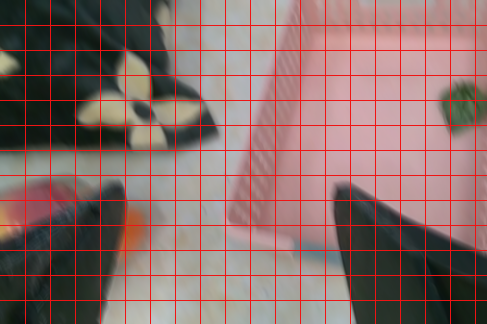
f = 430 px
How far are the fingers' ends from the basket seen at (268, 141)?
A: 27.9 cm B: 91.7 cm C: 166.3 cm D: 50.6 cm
A: 27.9 cm
